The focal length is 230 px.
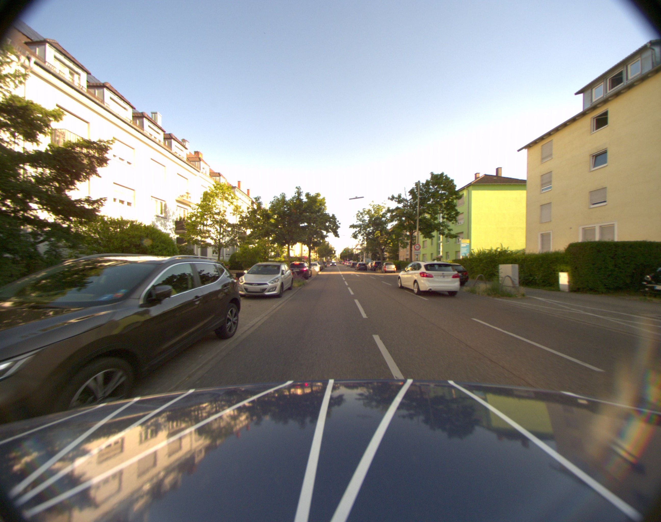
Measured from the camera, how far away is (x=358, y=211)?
1460 inches

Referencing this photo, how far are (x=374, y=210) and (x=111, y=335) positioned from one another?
3591cm

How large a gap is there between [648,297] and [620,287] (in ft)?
4.02

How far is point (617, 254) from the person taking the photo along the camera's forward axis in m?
9.84

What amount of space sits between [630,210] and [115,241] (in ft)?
97.4

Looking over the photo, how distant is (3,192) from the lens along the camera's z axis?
4916 millimetres

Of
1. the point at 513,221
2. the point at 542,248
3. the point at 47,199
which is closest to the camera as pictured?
the point at 47,199

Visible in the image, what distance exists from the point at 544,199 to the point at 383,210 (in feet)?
60.1

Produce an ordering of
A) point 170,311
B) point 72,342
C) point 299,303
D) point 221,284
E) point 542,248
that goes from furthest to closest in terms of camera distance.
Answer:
1. point 542,248
2. point 299,303
3. point 221,284
4. point 170,311
5. point 72,342

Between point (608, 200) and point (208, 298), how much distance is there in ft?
80.0

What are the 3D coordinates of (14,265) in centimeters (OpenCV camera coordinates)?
(-832, 4, 609)

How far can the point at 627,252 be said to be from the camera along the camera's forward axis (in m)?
9.79

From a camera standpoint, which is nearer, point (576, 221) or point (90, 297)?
point (90, 297)

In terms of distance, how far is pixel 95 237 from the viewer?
35.8 feet

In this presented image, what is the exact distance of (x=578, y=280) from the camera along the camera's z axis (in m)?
10.3

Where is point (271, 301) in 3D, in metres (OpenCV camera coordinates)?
(-2.50, 1.56, 9.64)

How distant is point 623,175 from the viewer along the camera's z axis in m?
14.9

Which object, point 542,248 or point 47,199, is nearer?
point 47,199

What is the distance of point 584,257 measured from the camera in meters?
10.0

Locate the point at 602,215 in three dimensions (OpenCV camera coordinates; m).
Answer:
(18.76, -3.34, 16.11)

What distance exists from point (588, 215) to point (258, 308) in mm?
23628

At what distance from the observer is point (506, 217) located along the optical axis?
30952 millimetres

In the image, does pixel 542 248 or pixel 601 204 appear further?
pixel 542 248
